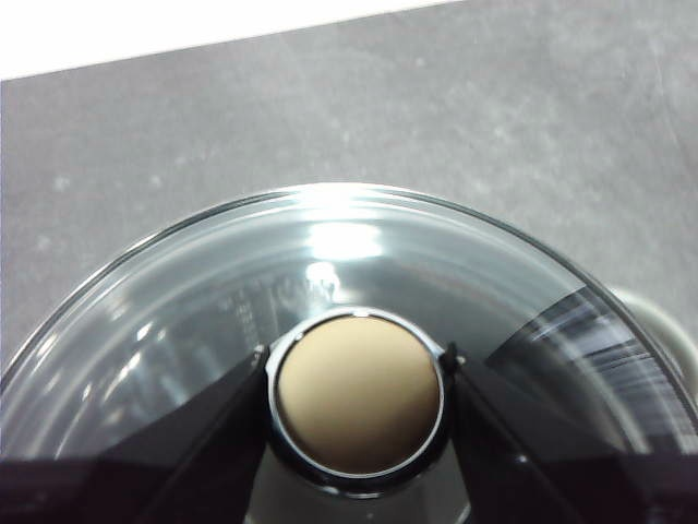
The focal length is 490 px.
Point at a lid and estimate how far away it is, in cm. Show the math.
Location: (151, 352)
Endpoints: (16, 357), (659, 350)
Size in the image = √((659 − 16)² + (357 − 350)²) = 643 px
Actual size ≈ 22.5 cm
Distance from the camera = focal length × actual size / size in the image = 490 × 22.5 / 643 = 17.1 cm
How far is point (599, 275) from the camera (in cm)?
38.0
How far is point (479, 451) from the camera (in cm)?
10.1
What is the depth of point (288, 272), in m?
0.19
